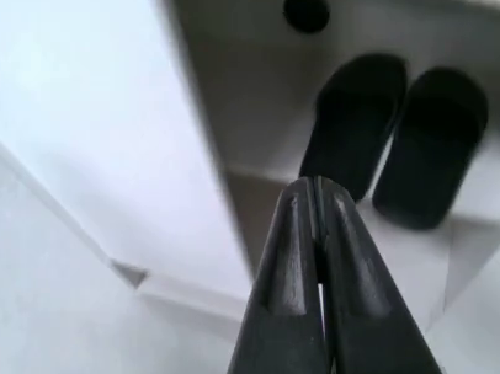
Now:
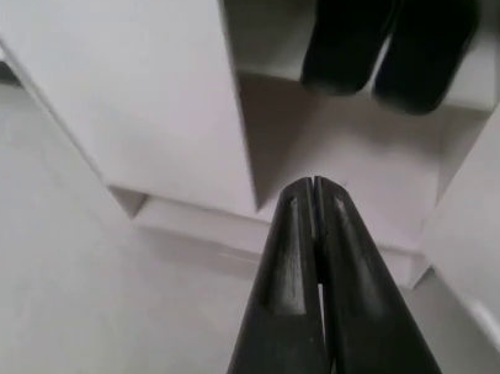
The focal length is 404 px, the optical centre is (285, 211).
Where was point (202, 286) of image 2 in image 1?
[201, 362]
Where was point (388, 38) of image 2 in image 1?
[388, 145]
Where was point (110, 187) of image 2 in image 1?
[111, 263]
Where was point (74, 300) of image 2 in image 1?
[72, 372]
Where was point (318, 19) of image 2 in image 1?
[317, 121]
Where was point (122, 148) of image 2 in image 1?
[119, 236]
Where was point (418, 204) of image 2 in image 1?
[426, 294]
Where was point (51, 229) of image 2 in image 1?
[54, 294]
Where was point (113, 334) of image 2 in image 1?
out of view
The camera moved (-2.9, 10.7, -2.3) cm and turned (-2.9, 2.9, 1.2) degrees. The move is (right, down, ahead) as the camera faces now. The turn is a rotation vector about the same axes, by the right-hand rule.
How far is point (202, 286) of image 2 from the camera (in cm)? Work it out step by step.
Same point in image 1: (201, 362)
Lens distortion: small
Without the rotation = (201, 362) rotated by (2.9, -2.9, -1.2) degrees = (184, 343)
Disparity in y = 343 - 286 = 57 px
Pixels from centre = 343 - 211 = 132 px
Depth = (focal length × move down - pixels from centre × move ahead) / disparity = (404 × 10.7 - 132 × (-2.3)) / 57 = (4322.8 - (-303.6)) / 57 = 4626.4 / 57 = 81.2 cm
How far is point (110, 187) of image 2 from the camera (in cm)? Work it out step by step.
Same point in image 1: (111, 263)
Lens distortion: small
Without the rotation = (111, 263) rotated by (2.9, -2.9, -1.2) degrees = (88, 247)
Disparity in y = 247 - 187 = 60 px
Pixels from centre = 247 - 211 = 36 px
Depth = (focal length × move down - pixels from centre × move ahead) / disparity = (404 × 10.7 - 36 × (-2.3)) / 60 = (4322.8 - (-82.8)) / 60 = 4405.6 / 60 = 73.4 cm
